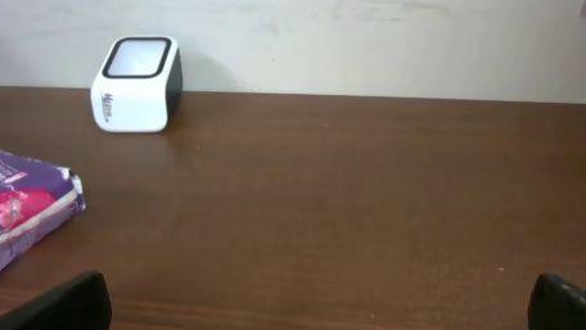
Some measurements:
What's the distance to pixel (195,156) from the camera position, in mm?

482 millimeters

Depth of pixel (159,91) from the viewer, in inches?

19.7 inches

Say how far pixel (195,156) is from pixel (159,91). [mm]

93 millimeters

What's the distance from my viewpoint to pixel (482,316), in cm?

29.1 centimeters

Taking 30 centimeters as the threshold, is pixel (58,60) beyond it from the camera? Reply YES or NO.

YES

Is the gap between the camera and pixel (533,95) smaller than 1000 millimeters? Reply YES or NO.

YES

